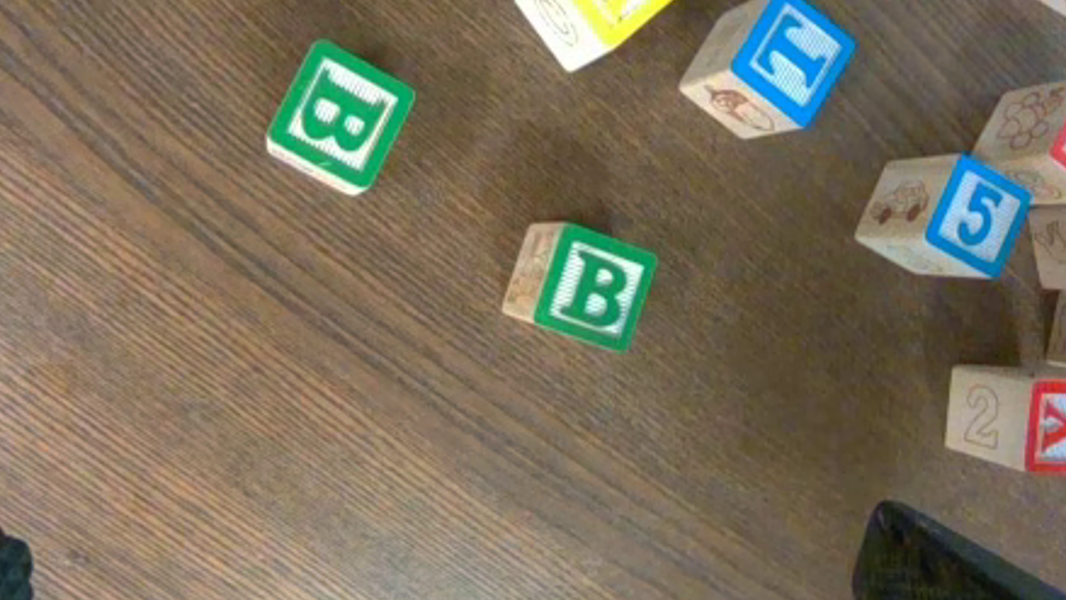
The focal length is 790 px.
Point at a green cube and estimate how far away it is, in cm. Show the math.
Position in the image: (346, 108)
Endpoints: (312, 176), (367, 65)
Size in pixels = √((367 - 312)² + (176 - 65)²) = 124 px
Real size ≈ 3.2 cm
Distance = focal length × real size / size in pixels = 790 × 3.2 / 124 = 20.4 cm
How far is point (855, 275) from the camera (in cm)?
26.9
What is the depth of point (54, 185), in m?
0.22
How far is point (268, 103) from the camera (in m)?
0.23
